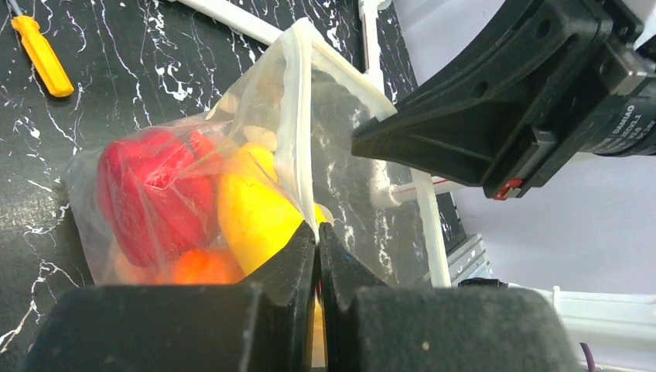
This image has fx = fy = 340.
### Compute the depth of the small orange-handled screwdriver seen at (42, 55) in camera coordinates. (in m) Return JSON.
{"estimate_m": 0.275}

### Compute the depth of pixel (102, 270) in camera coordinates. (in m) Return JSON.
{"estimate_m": 0.267}

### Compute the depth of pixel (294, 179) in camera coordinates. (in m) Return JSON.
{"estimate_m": 0.133}

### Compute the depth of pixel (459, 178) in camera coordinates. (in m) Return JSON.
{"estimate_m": 0.200}

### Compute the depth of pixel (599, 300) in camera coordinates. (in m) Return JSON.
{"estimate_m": 0.387}

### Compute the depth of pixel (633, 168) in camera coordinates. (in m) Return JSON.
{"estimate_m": 0.548}

